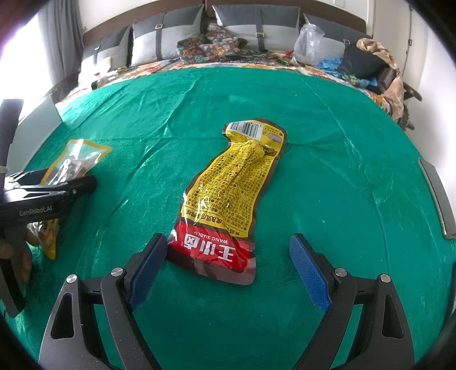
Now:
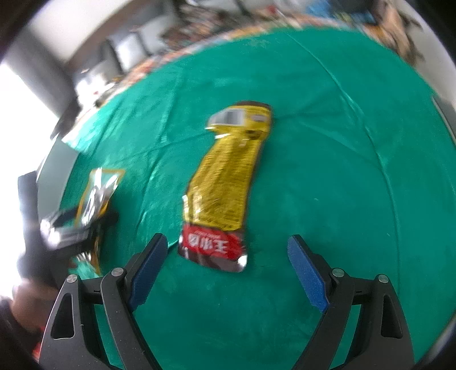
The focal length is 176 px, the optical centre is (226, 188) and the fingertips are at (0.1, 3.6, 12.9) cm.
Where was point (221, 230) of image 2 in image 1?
[228, 235]
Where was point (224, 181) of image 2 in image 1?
[236, 185]
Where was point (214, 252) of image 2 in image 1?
[216, 259]
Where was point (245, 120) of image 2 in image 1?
[262, 136]
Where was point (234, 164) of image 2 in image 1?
[247, 171]
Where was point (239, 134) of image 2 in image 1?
[256, 145]
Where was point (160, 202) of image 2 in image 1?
[148, 192]
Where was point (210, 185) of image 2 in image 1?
[222, 184]
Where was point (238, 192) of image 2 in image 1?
[248, 200]
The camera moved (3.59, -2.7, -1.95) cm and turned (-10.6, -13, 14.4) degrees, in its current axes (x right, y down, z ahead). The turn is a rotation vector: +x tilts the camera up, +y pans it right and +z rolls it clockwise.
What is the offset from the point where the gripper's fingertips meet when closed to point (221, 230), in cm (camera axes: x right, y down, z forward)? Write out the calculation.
Match in image 1: (228, 235)
Lens distortion: small
With the camera's turn undone = (228, 235) rotated by (10.6, 13, -14.4) degrees = (276, 196)
Shift in x = 276 - 221 = 55 px
Pixels from centre = 276 - 226 = 50 px
Depth = (focal length × move right - pixels from centre × move ahead) / shift = (176 × 3.59 - 50 × (-1.95)) / 55 = (631.84 - (-97.5)) / 55 = 729.34 / 55 = 13.3 cm
Right of the camera = (x - centre x) × depth / focal length = (221 - 226) × 13.3 / 176 = -0.4 cm
Down from the camera = (y - centre y) × depth / focal length = (230 - 188) × 13.3 / 176 = 3.2 cm
Offset = (right, down, depth) - fingertips = (-0.4, 3.2, 13.3) - (0.1, 3.6, 12.9) = (-0.5, -0.4, 0.4) cm
If I closed now, would that point be between the fingertips? yes
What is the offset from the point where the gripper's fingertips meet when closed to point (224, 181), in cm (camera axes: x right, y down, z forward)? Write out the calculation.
Match in image 1: (236, 185)
Lens distortion: small
With the camera's turn undone = (236, 185) rotated by (10.6, 13, -14.4) degrees = (272, 144)
Shift in x = 272 - 224 = 48 px
Pixels from centre = 272 - 226 = 46 px
Depth = (focal length × move right - pixels from centre × move ahead) / shift = (176 × 3.59 - 46 × (-1.95)) / 48 = (631.84 - (-89.7)) / 48 = 721.54 / 48 = 15.0 cm
Right of the camera = (x - centre x) × depth / focal length = (224 - 226) × 15.0 / 176 = -0.2 cm
Down from the camera = (y - centre y) × depth / focal length = (181 - 188) × 15.0 / 176 = -0.6 cm
Offset = (right, down, depth) - fingertips = (-0.2, -0.6, 15.0) - (0.1, 3.6, 12.9) = (-0.3, -4.2, 2.1) cm
If I closed now, would that point be between the fingertips? no
